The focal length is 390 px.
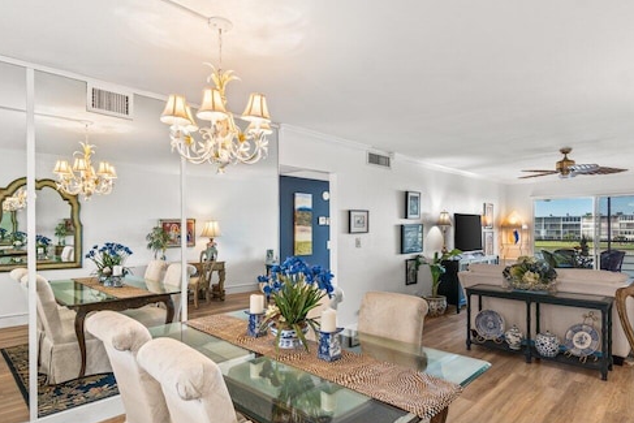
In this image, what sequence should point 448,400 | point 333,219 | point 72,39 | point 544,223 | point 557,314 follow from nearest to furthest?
1. point 448,400
2. point 72,39
3. point 557,314
4. point 333,219
5. point 544,223

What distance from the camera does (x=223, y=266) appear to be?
3.72 metres

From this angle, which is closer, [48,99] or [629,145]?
[48,99]

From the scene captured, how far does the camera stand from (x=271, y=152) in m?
4.13

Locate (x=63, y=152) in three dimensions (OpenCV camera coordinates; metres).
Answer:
(-1.80, -0.41, 2.84)

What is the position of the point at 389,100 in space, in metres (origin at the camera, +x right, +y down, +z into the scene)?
(0.64, -0.96, 3.48)

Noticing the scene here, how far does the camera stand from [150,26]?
7.26ft

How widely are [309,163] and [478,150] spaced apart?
2635 millimetres

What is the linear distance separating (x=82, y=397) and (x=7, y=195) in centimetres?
152

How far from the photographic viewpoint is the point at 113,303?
3055 mm

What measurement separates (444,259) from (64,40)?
5489 mm

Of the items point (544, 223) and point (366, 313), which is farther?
point (544, 223)

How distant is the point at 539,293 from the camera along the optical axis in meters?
3.80

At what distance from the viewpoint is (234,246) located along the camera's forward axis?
3812 millimetres

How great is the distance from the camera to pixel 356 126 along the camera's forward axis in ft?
14.3

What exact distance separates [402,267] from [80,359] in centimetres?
437

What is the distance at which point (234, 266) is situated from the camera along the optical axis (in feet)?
12.5

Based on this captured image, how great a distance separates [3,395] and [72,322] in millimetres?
585

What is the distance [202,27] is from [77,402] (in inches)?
106

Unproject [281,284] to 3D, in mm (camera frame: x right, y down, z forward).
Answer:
(-185, 391, 2068)

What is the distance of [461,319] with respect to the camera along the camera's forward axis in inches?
221

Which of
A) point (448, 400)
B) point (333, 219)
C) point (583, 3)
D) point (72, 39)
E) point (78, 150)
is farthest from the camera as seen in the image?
point (333, 219)
